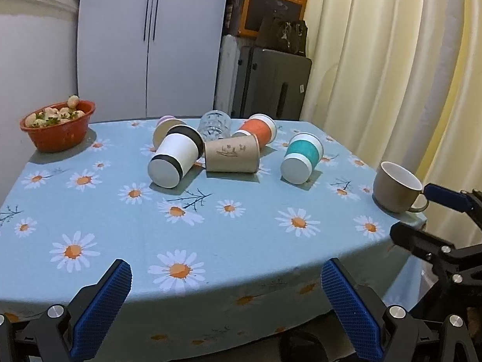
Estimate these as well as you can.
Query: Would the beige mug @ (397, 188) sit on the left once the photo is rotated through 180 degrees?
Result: yes
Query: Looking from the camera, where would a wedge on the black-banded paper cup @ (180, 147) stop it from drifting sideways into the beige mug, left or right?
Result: right
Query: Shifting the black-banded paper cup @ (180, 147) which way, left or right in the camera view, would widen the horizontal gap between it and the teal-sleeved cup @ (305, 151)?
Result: left
